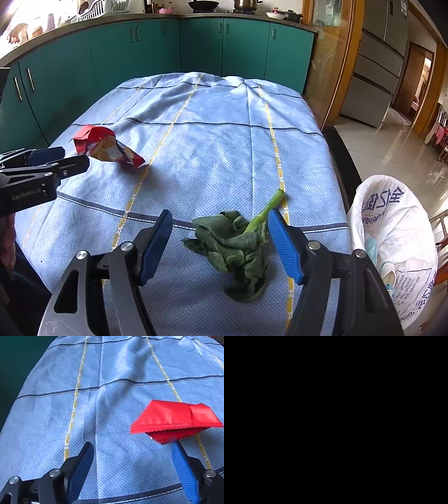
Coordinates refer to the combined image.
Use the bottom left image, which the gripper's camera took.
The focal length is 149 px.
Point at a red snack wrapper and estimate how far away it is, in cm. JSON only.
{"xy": [176, 420], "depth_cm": 10.3}
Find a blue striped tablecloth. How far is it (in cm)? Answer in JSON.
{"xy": [113, 367], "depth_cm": 25.9}
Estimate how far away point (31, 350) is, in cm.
67.0
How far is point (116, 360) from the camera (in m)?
0.275
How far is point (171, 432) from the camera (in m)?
0.108
